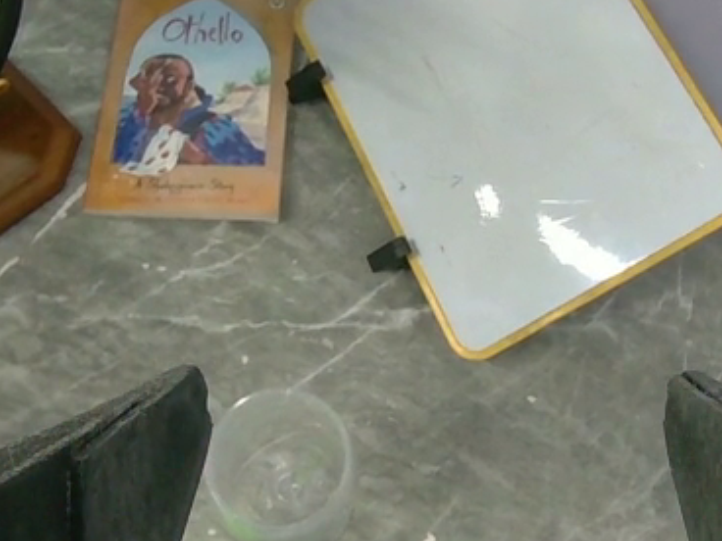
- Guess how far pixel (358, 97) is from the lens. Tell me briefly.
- Measured from the camera, pixel (358, 97) is 55.0 centimetres away.
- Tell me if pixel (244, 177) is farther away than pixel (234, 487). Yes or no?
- yes
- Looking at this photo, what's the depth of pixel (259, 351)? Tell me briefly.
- The image puts pixel (259, 351) at a depth of 51.7 centimetres.
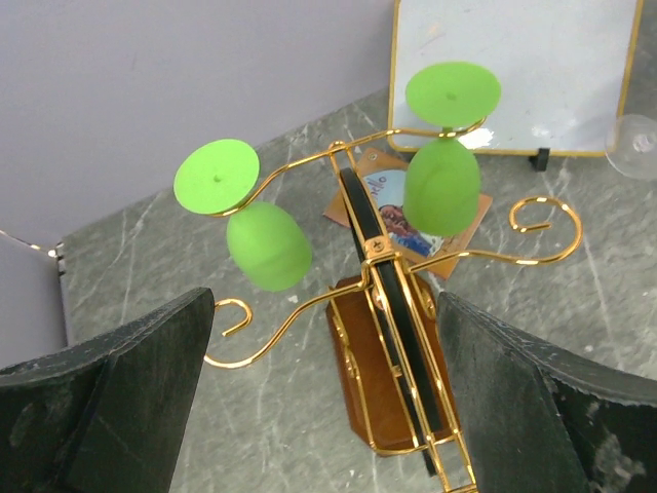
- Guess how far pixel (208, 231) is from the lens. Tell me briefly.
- Measured from the camera, pixel (208, 231) is 61.4 centimetres away.
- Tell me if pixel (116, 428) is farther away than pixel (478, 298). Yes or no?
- no
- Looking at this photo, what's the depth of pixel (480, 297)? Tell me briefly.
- The image puts pixel (480, 297) at a depth of 50.5 centimetres.
